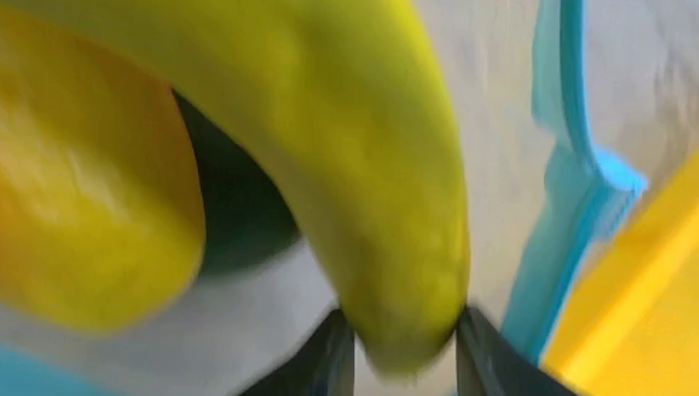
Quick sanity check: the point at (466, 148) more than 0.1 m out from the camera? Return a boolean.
True
